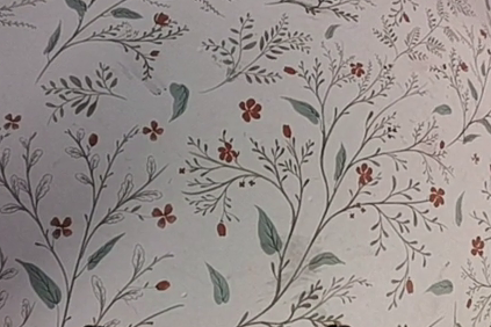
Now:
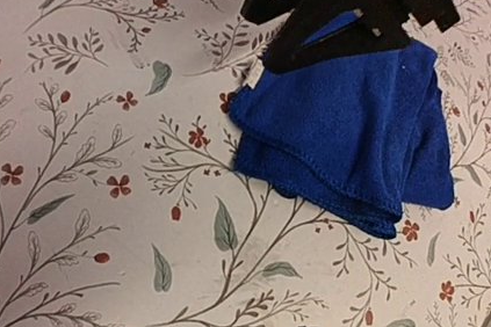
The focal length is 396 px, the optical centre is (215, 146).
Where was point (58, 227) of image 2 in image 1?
[117, 267]
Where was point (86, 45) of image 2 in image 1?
[100, 82]
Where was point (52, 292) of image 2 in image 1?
[125, 326]
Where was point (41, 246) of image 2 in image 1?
[105, 287]
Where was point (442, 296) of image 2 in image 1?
[474, 251]
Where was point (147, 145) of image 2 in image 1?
[182, 170]
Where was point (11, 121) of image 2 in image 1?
[47, 175]
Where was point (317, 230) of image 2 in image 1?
[351, 216]
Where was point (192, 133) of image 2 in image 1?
[221, 149]
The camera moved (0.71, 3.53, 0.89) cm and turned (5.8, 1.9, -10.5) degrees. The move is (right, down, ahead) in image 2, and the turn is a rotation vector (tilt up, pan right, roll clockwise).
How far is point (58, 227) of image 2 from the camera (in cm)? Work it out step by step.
Same point in image 1: (117, 267)
Lens distortion: too large to triangulate
Depth by eye ≈ 20.0 cm
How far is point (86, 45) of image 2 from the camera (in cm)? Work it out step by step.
Same point in image 1: (100, 82)
Lens distortion: too large to triangulate
Depth by eye ≈ 24.5 cm
